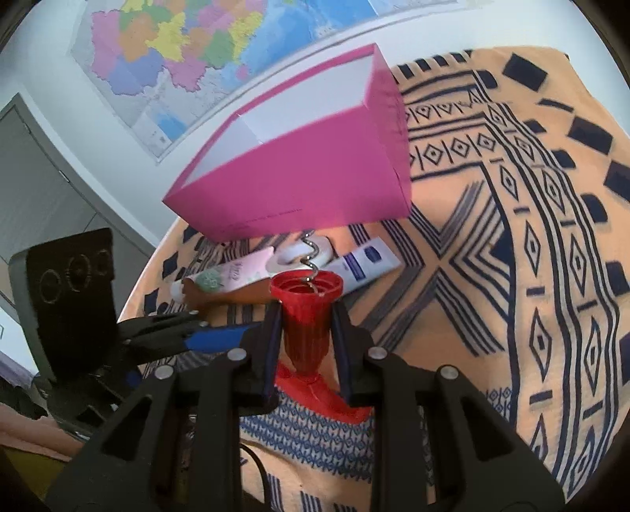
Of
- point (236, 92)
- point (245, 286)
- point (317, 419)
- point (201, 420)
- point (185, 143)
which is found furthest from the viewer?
point (185, 143)

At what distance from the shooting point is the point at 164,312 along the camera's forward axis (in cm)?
30.9

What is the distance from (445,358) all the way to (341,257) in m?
0.108

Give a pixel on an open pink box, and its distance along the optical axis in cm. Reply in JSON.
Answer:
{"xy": [299, 173], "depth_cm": 18.5}

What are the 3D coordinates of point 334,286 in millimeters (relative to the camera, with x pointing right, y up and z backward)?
(13, -18, -110)

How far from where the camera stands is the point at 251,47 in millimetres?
320

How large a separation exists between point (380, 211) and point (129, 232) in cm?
150.5

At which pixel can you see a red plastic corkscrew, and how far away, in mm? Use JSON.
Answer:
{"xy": [305, 327], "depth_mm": 106}

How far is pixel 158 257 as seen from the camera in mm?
474

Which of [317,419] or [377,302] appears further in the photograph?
[377,302]

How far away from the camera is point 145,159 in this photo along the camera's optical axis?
698 mm

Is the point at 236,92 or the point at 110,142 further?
the point at 110,142

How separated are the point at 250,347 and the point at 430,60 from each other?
39.6 centimetres

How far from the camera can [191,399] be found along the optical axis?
0.201ft

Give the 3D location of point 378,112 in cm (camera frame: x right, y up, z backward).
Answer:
(5.0, 9.3, -14.2)

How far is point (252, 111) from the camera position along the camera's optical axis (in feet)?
1.282

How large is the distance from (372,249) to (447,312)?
76 mm

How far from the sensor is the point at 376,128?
0.132 m

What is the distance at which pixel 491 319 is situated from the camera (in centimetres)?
10.6
